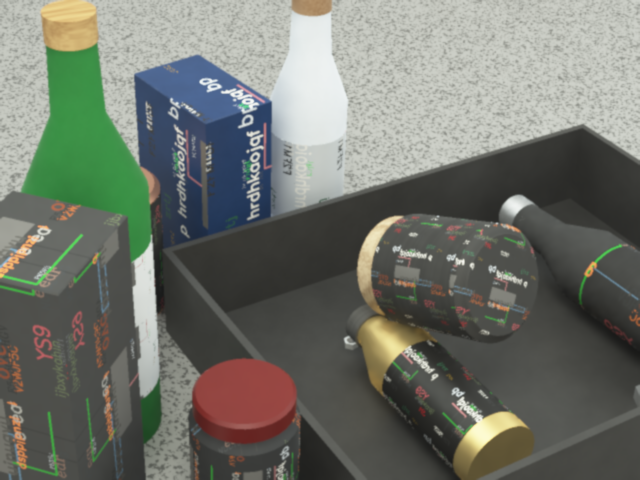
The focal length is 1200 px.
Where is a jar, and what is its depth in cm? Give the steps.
Location: (244, 423)
Opposite edges: (188, 419), (299, 419)
Apparent size = 299 - 188 = 111 px
Actual size ≈ 6.4 cm
Depth = focal length * actual size / apparent size = 1200 * 6.4 / 111 = 69.2 cm
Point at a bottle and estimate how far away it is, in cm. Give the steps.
Location: (584, 265)
Opposite edges: (561, 291), (606, 231)
Apparent size = sqrt((606 - 561)^2 + (291 - 231)^2) = 75 px
Actual size ≈ 5.7 cm
Depth = focal length * actual size / apparent size = 1200 * 5.7 / 75 = 91.2 cm
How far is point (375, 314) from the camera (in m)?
0.86
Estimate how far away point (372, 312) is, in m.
0.86
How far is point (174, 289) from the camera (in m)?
0.87
